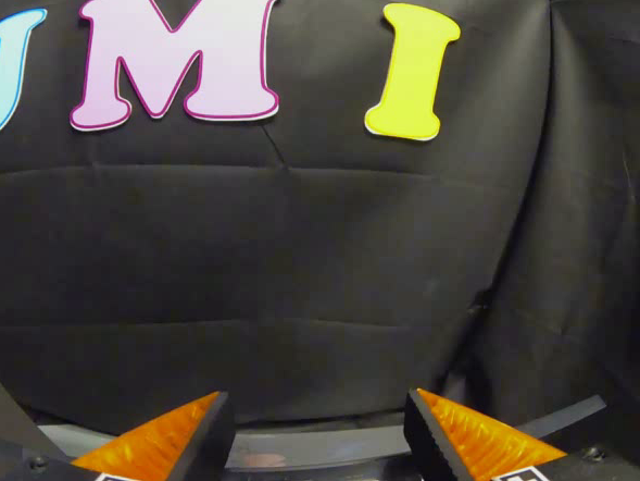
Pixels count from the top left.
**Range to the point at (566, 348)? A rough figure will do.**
61 centimeters

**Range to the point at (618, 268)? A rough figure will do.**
52 centimeters

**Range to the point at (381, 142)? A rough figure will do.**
65 centimeters

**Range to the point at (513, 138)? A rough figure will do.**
70 centimeters

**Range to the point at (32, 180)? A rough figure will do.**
50 centimeters

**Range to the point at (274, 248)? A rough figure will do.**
67 centimeters

